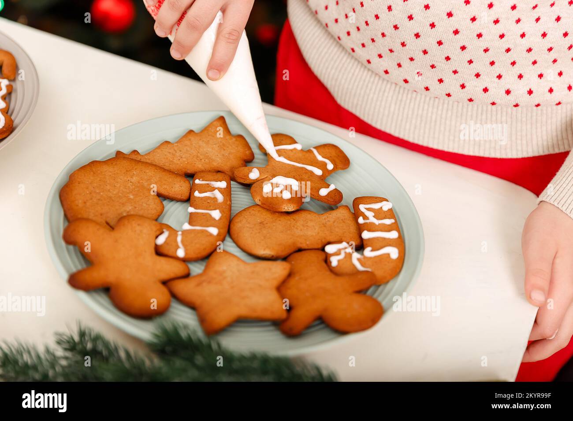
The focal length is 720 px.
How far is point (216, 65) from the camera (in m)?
0.502
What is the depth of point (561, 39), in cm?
53.2
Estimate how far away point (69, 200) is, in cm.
48.5
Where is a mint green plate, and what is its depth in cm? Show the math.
Location: (179, 214)
Endpoints: (44, 220), (422, 234)
Apparent size = √((422 - 44)² + (234 - 220)²) = 378 px
Physical size ≈ 26.7 cm
Depth = focal length × physical size / apparent size = 720 × 26.7 / 378 = 50.9 cm
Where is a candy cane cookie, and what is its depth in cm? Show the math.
Location: (200, 219)
Endpoints: (177, 257), (226, 175)
Apparent size = √((226 - 177)² + (257 - 175)²) = 96 px
Physical size ≈ 6.6 cm
Depth = focal length × physical size / apparent size = 720 × 6.6 / 96 = 49.5 cm
